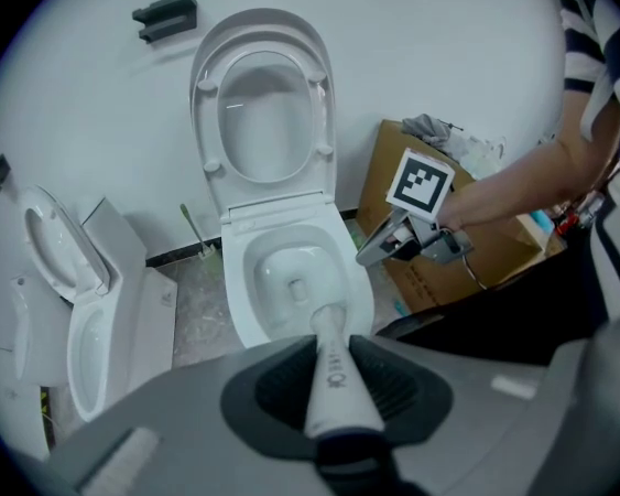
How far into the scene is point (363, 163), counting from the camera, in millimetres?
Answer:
I'd estimate 815 mm.
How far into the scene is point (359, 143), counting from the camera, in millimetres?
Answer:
I'd estimate 718 mm.
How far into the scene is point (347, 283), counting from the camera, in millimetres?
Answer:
I'd estimate 411 mm.
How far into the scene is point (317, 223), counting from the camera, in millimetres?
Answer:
I'd estimate 513 mm.
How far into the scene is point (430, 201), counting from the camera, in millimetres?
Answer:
I'd estimate 157 mm.
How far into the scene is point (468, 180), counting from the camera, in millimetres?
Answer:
I'd estimate 344 mm.
